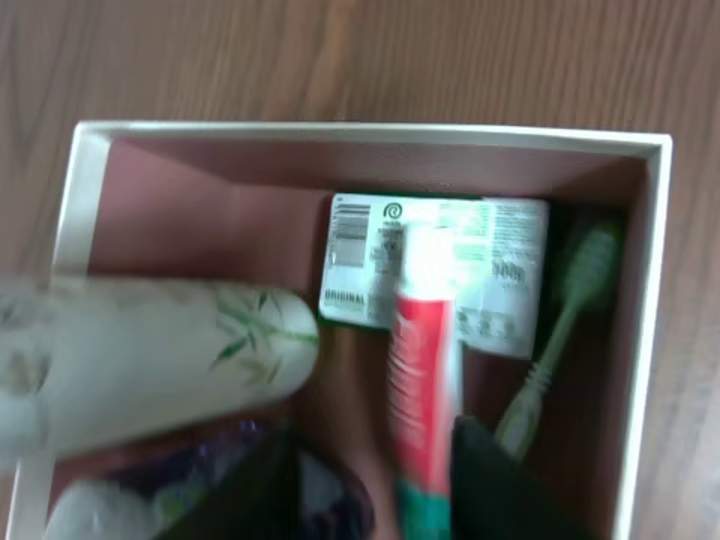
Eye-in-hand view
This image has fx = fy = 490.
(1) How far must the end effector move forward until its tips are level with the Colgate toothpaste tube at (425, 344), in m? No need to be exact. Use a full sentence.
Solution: Along where the gripper points, the separation between its tips and the Colgate toothpaste tube at (425, 344) is 0.07 meters.
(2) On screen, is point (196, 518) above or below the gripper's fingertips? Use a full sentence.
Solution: In the photo, point (196, 518) is below the gripper's fingertips.
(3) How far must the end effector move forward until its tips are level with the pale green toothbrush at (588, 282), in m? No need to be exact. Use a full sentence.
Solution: To be level with the pale green toothbrush at (588, 282), the gripper must still advance 0.08 meters.
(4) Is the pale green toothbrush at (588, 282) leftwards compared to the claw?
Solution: No.
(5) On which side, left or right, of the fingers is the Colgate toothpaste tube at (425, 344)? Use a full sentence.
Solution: The Colgate toothpaste tube at (425, 344) is positioned to the gripper's right.
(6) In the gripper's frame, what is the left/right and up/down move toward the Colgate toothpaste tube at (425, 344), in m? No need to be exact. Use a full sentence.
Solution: The alignment correction needed for the Colgate toothpaste tube at (425, 344) in the tool frame is 0.02 meters to the right and 0.02 meters down.
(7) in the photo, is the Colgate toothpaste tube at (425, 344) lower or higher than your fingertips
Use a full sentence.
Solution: The Colgate toothpaste tube at (425, 344) is higher in the photo.
